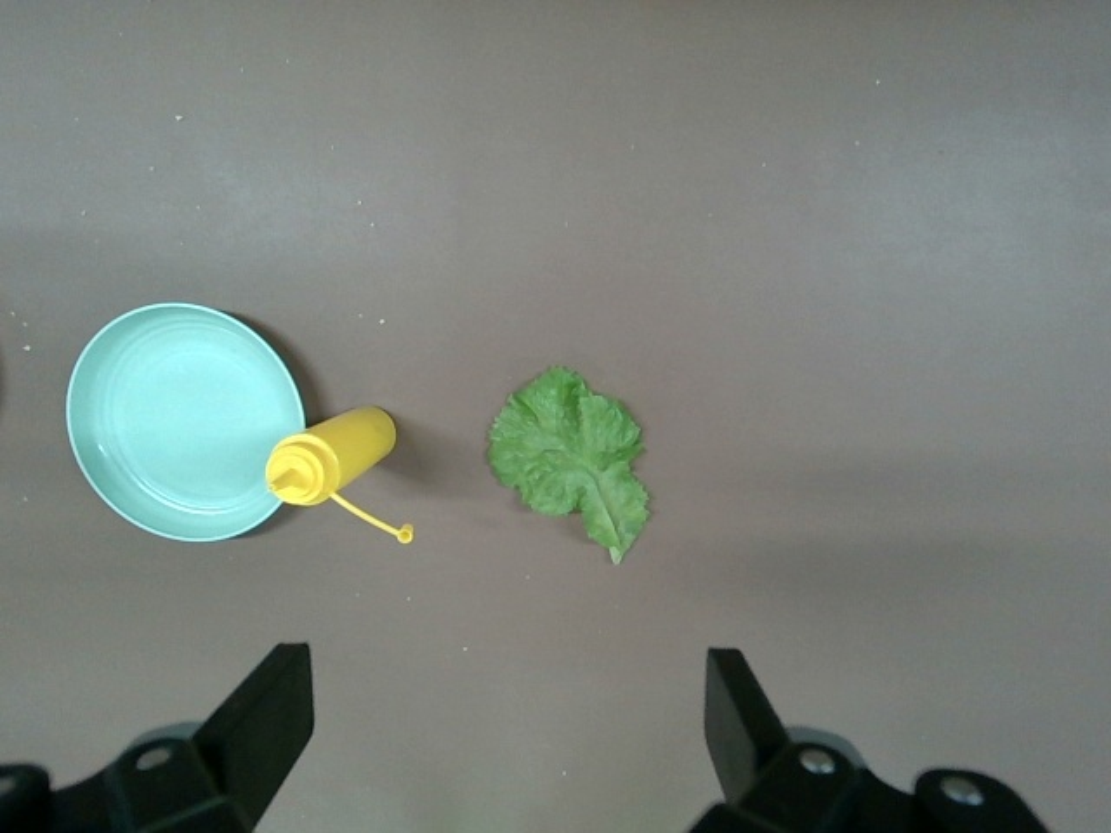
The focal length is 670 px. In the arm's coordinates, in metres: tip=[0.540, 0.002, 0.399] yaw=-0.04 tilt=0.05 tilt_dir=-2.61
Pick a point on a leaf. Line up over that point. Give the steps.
Leaf: pixel (565, 443)
Going straight down, the gripper lands at: (560, 425)
Offset right in the picture ≈ 0.004 m
Offset up in the picture ≈ -0.015 m
Picture right, in the arm's axes = (cos(yaw), sin(yaw)) = (cos(-0.04), sin(-0.04)) = (0.999, -0.040)
Picture up, in the arm's axes = (-sin(yaw), cos(yaw)) = (0.040, 0.999)
Move = offset right × picture right + offset up × picture up = 0.004 × (0.999, -0.040) + (-0.015) × (0.040, 0.999) = (0.003, -0.015) m
Goal = tip + move = (0.540, 0.002) + (0.003, -0.015) = (0.543, -0.013) m
Distance to move = √(0.003² + (-0.015)²) = 0.015 m
Lined up before moving (within 0.02 m)? 0.015 < 0.02, so yes
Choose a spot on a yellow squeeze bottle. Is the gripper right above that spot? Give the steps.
Yellow squeeze bottle: pixel (322, 459)
Going straight down, the gripper lands at: (560, 425)
Offset right in the picture ≈ -0.144 m
Offset up in the picture ≈ 0.001 m
Picture right, in the arm's axes = (cos(yaw), sin(yaw)) = (cos(-0.04), sin(-0.04)) = (0.999, -0.040)
Picture up, in the arm's axes = (-sin(yaw), cos(yaw)) = (0.040, 0.999)
Move = offset right × picture right + offset up × picture up = -0.144 × (0.999, -0.040) + 0.001 × (0.040, 0.999) = (-0.144, 0.007) m
Goal = tip + move = (0.540, 0.002) + (-0.144, 0.007) = (0.396, 0.009) m
Distance to move = √((-0.144)² + 0.007²) = 0.144 m
Lined up (within 0.02 m)? 0.144 ≥ 0.02, so no
